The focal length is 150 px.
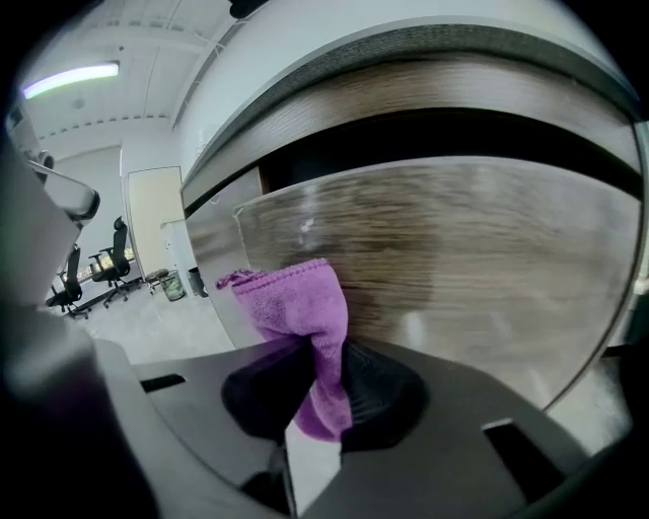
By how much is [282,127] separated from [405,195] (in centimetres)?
12.6

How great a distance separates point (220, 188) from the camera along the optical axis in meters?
0.20

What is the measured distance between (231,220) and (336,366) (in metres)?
0.23

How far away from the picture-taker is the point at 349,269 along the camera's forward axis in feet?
0.29

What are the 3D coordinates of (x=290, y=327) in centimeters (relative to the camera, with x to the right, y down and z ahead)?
(-2.4, 4.5, 9.5)

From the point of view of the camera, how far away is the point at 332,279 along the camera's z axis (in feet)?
0.31

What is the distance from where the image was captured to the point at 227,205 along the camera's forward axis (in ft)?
0.65

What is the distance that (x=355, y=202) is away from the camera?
2.99 inches

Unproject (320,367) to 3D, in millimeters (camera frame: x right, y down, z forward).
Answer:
(-4, 76, 94)

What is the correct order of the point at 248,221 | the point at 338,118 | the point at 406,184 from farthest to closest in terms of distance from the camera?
the point at 248,221, the point at 338,118, the point at 406,184

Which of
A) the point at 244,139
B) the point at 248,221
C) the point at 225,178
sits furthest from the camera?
the point at 225,178

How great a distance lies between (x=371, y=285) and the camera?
8.6 centimetres

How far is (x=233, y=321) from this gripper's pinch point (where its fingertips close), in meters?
0.34

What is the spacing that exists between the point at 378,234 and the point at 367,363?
0.07 meters

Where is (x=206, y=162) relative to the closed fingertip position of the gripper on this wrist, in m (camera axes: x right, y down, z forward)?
(-0.198, -0.218, 0.089)

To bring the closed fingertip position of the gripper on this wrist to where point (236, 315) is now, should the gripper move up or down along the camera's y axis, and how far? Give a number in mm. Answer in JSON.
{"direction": "down", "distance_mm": 76}

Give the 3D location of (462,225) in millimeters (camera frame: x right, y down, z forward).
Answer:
(63, -16, 56)

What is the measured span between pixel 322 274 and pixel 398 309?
50 mm

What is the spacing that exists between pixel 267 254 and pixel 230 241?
14.8cm

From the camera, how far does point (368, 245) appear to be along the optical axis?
8.0cm

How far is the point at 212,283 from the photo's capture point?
33.1cm

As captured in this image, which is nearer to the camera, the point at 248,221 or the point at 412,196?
the point at 412,196

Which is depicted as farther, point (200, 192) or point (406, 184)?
point (200, 192)

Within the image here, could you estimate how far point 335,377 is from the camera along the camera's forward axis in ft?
0.31

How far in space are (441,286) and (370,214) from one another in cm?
5.2

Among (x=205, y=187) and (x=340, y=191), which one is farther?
(x=205, y=187)

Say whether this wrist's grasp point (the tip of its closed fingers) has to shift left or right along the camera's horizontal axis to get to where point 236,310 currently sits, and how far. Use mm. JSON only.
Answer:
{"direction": "left", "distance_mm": 189}
